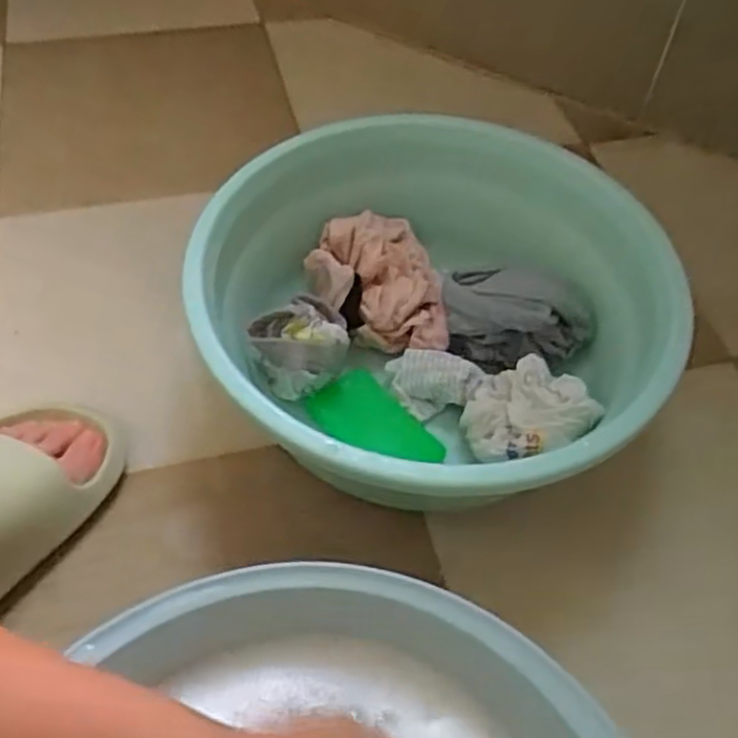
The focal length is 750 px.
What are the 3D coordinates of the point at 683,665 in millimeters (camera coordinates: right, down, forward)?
(202, 191, 482)

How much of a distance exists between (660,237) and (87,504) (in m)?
0.435

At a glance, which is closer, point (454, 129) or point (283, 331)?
point (283, 331)

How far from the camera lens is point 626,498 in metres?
0.542

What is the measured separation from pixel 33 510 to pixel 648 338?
0.422 m

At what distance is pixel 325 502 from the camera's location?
0.530 m

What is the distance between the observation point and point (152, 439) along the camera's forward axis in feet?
1.863

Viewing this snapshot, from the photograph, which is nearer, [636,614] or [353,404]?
[636,614]

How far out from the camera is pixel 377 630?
407 millimetres

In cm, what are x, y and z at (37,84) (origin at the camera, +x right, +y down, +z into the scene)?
(-37.0, -31.8, 83.5)

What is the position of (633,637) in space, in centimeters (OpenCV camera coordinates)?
(17.4, 17.6, 49.2)

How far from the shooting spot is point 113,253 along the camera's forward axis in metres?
0.673

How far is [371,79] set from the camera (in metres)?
0.997

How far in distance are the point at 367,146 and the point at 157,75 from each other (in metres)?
0.345

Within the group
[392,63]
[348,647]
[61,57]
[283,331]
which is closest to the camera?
[348,647]

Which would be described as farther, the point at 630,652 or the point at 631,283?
the point at 631,283

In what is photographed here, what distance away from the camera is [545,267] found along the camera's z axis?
0.614 meters

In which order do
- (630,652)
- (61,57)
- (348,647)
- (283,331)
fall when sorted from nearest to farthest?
(348,647) < (630,652) < (283,331) < (61,57)

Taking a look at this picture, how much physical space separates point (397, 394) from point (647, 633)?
238mm

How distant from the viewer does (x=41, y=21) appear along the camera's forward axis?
1268 mm

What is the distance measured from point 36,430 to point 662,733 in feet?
1.490

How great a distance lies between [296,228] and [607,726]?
1.368ft

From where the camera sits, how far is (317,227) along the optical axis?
615 millimetres
